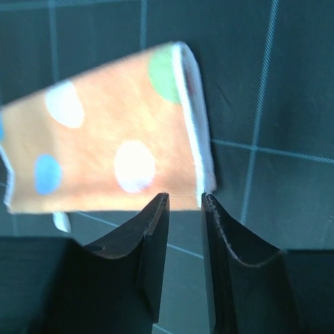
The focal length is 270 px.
What is the depth value of the orange towel near x=104, y=156?
Answer:
25.7 cm
Is pixel x=75, y=192 farther from the camera than pixel x=73, y=276, or is it the other way around?
Answer:
pixel x=75, y=192
If you measured from the camera, would pixel x=278, y=150 or pixel x=132, y=19 be closer?
Answer:
pixel x=278, y=150
How far away from the viewer does pixel x=181, y=122 sit?
Answer:
20.0 cm
Pixel x=87, y=96 — depth?
Answer:
24.2 cm
